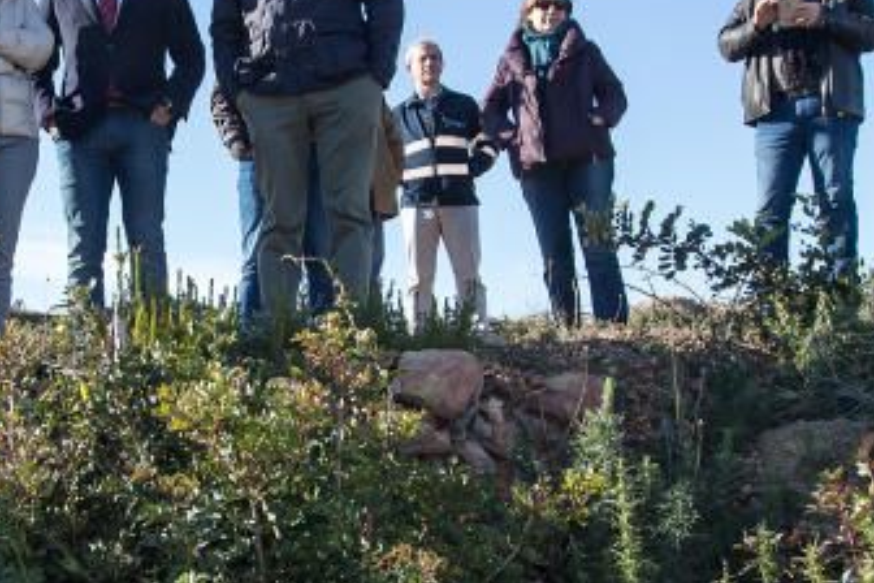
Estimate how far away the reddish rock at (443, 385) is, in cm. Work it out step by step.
Edges: (389, 385), (485, 385)
Real size ≈ 30.3 cm
Apparent size = 485 - 389 = 96 px
Focal length ≈ 1630 px
Distance from the camera = focal length · real size / apparent size = 1630 · 30.3 / 96 = 514.5 cm
